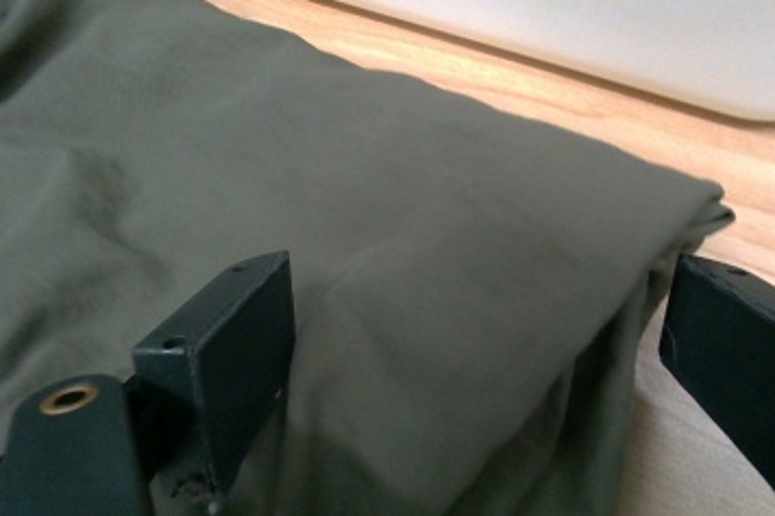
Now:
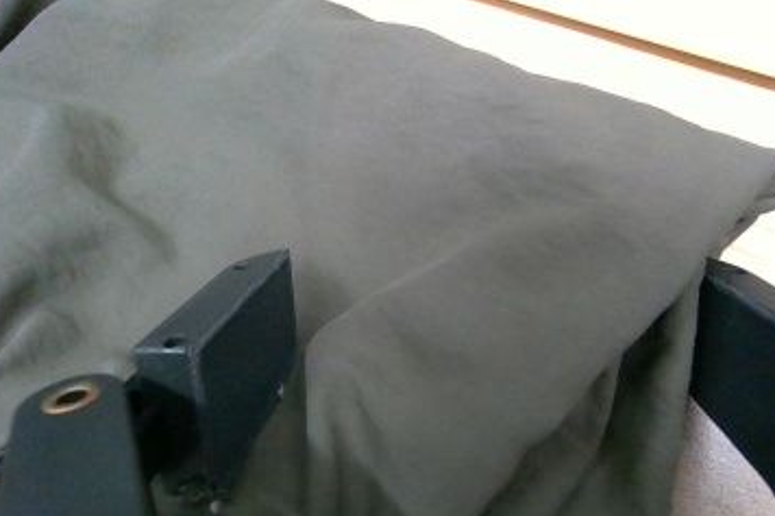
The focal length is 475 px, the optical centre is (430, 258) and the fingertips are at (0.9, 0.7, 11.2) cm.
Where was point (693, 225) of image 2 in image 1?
[632, 247]
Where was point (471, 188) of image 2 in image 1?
[446, 207]
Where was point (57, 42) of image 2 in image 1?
[66, 89]
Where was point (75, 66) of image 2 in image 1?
[82, 111]
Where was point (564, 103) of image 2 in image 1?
[529, 135]
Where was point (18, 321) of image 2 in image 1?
[30, 352]
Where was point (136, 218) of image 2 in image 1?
[138, 255]
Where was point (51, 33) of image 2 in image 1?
[60, 81]
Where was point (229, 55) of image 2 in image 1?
[227, 100]
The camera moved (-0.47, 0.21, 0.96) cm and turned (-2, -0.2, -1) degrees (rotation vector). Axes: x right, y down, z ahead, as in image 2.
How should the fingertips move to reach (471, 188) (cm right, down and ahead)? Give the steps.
Same point in image 1: (446, 207)
Lens distortion: small
Corrected for the turn = (446, 207) rotated by (2, 0.2, 1) degrees = (449, 190)
Disparity in x = 449 - 471 = -22 px
Pixels from centre = 449 - 430 = 19 px
Depth = (focal length · move right - pixels from centre · move ahead) / disparity = (475 · (-0.47) - 19 · 0.96) / (-22) = (-223.25 - 18.24) / (-22) = -241.49 / (-22) = 11.0 cm
Right of the camera = (x - centre x) · depth / focal length = (471 - 430) · 11.0 / 475 = 0.9 cm
Down from the camera = (y - centre y) · depth / focal length = (188 - 258) · 11.0 / 475 = -1.6 cm
From the fingertips = (right, down, depth) - fingertips = (0.9, -1.6, 11.0) - (0.9, 0.7, 11.2) = (0.0, -2.3, -0.2) cm
Between the fingers? no
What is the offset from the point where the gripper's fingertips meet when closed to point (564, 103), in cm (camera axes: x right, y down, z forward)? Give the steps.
Same point in image 1: (529, 135)
Lens distortion: small
Corrected for the turn = (529, 135) rotated by (2, 0.2, 1) degrees = (534, 119)
Disparity in x = 534 - 564 = -30 px
Pixels from centre = 534 - 430 = 104 px
Depth = (focal length · move right - pixels from centre · move ahead) / disparity = (475 · (-0.47) - 104 · 0.96) / (-30) = (-223.25 - 99.84) / (-30) = -323.09 / (-30) = 10.8 cm
Right of the camera = (x - centre x) · depth / focal length = (564 - 430) · 10.8 / 475 = 3.0 cm
Down from the camera = (y - centre y) · depth / focal length = (103 - 258) · 10.8 / 475 = -3.5 cm
From the fingertips = (right, down, depth) - fingertips = (3.0, -3.5, 10.8) - (0.9, 0.7, 11.2) = (2.1, -4.2, -0.4) cm
Between the fingers? no
